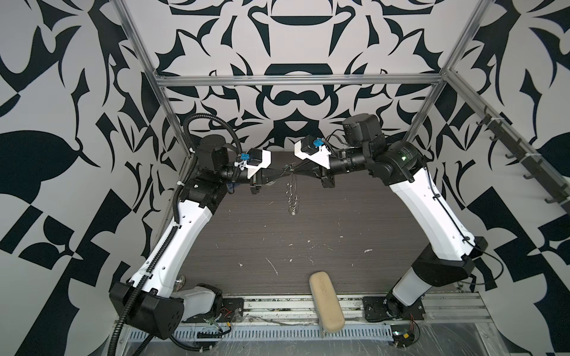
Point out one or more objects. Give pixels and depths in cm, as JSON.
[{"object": "beige glasses case", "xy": [326, 298], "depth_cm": 74.6}, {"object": "white slotted cable duct", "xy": [289, 332], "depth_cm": 71.7}, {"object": "small circuit board with wires", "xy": [402, 334], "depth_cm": 72.3}]
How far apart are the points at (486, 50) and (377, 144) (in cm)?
69.9
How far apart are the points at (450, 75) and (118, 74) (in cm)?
121.9
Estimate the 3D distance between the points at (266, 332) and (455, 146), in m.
0.973
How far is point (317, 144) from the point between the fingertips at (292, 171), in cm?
14.0
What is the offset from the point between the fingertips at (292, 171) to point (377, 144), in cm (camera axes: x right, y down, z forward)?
17.0, -5.5, -12.4
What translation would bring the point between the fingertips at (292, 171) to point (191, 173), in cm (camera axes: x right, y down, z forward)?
-23.8, 0.4, -5.3
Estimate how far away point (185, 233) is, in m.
0.445
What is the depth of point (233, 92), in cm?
100.7
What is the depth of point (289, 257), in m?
0.870
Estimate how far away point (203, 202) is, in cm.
47.8
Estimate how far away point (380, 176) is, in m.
0.437
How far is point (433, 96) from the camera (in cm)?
99.4
